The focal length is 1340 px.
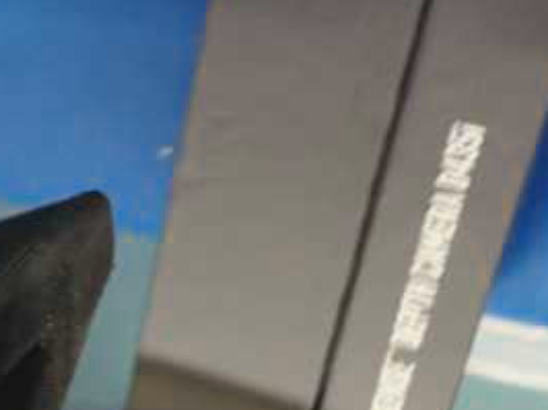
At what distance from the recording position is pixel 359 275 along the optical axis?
204 mm

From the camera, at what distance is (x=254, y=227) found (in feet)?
0.670

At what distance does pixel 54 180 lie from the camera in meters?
0.308

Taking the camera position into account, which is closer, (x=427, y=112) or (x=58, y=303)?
(x=58, y=303)

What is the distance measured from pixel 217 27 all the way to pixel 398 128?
0.030 meters

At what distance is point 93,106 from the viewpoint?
29.6cm

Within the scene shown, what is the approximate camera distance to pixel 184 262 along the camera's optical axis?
0.209 metres

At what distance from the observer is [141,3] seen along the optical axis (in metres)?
0.282

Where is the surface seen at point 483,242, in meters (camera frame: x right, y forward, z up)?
(0.031, 0.198, -0.006)

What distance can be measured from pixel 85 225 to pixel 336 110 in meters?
0.050

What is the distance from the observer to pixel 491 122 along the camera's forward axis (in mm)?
191

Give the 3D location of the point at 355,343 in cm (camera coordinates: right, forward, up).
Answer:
(1.3, 20.8, -2.1)

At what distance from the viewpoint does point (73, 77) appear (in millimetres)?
293

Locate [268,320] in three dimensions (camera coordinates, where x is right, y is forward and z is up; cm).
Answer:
(-0.1, 21.0, -1.8)

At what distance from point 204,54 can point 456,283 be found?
5.1 cm

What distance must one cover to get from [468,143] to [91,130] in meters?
0.127

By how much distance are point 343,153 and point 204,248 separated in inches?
1.07

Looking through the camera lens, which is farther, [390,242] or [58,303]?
[390,242]

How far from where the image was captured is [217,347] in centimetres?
21.3

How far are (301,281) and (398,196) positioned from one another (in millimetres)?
21
